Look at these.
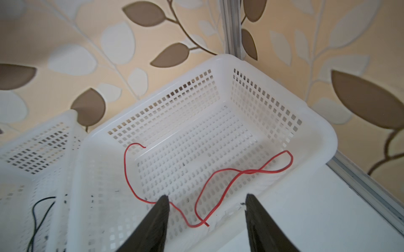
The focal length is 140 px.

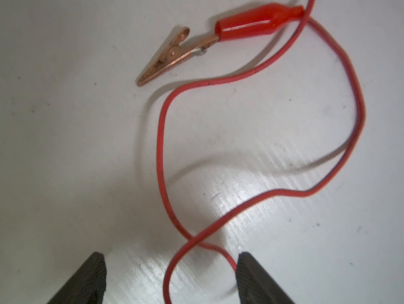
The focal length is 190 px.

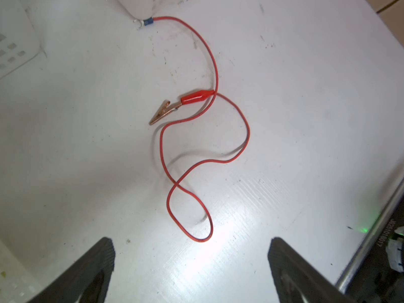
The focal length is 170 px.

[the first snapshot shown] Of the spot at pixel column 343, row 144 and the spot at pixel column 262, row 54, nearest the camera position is the spot at pixel column 343, row 144.
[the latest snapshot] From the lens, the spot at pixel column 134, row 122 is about 191 millimeters away.
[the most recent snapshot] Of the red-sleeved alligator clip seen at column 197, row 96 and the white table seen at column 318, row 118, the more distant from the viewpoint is the white table.
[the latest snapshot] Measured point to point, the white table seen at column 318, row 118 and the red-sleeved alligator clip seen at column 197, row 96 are 176 millimeters apart.
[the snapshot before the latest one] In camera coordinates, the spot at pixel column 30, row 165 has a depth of 86 millimeters.
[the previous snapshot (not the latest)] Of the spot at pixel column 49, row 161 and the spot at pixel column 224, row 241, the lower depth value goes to the spot at pixel column 49, row 161.
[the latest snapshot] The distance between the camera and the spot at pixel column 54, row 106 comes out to 174 millimeters.
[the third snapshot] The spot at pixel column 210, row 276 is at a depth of 192 millimeters.
